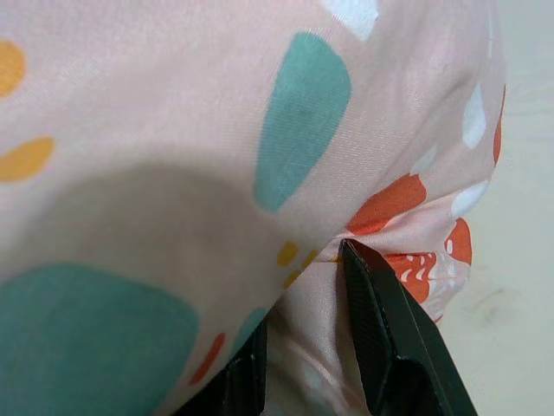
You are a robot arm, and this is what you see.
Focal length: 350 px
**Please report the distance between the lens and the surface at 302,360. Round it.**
4 inches.

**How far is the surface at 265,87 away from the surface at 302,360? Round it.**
3 inches.

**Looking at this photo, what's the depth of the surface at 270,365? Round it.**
4 inches.

